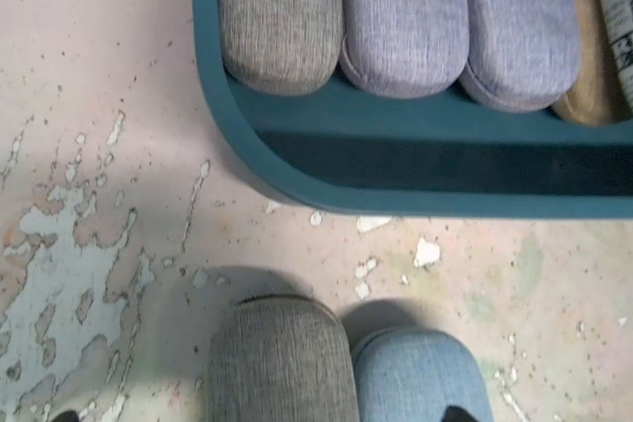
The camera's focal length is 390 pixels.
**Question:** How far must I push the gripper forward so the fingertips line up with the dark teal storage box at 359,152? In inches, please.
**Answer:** 4.9 inches ahead.

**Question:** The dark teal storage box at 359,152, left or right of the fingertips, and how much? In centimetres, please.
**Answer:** Best guess: 5.0 centimetres right.

